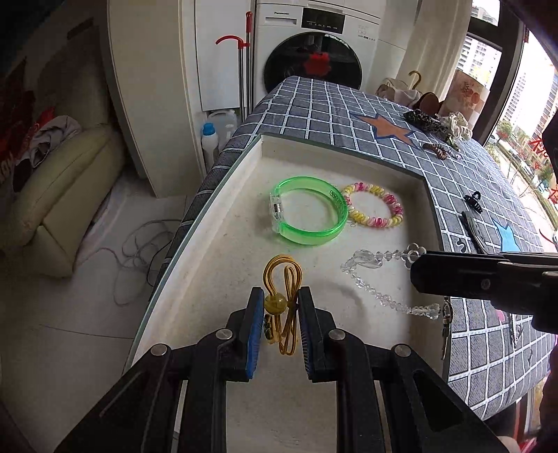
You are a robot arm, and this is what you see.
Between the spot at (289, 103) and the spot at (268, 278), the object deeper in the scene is the spot at (289, 103).
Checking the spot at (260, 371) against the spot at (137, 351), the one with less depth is the spot at (137, 351).
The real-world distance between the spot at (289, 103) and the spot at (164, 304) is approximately 397 millimeters.
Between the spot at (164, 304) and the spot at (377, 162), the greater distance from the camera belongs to the spot at (377, 162).
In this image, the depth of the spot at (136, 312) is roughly 637 millimeters.
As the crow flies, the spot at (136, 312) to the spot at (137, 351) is 732 millimeters.
